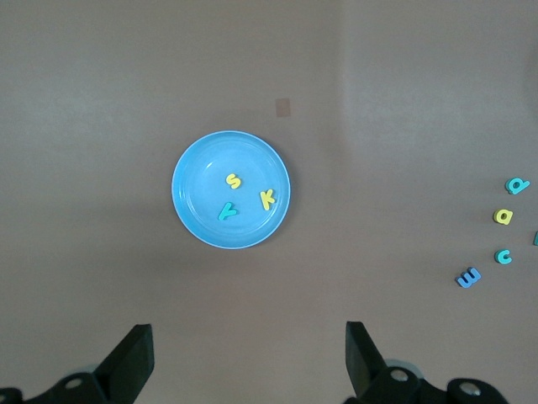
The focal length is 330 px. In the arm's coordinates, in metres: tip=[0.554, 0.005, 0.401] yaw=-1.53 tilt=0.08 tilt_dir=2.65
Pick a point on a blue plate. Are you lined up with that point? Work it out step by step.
Blue plate: at (230, 180)
Where the gripper would land: (275, 204)
Error right in the picture ≈ -0.076 m
Error up in the picture ≈ 0.042 m
Picture right, in the arm's axes = (cos(yaw), sin(yaw)) = (cos(-1.53), sin(-1.53)) = (0.041, -0.999)
Picture up, in the arm's axes = (-sin(yaw), cos(yaw)) = (0.999, 0.041)
Move = error right × picture right + error up × picture up = -0.076 × (0.041, -0.999) + 0.042 × (0.999, 0.041) = (0.039, 0.078) m
Goal = tip + move = (0.554, 0.005) + (0.039, 0.078) = (0.593, 0.083) m
Distance to move = √(0.039² + 0.078²) = 0.087 m
Lined up (within 0.02 m)? 0.087 ≥ 0.02, so no
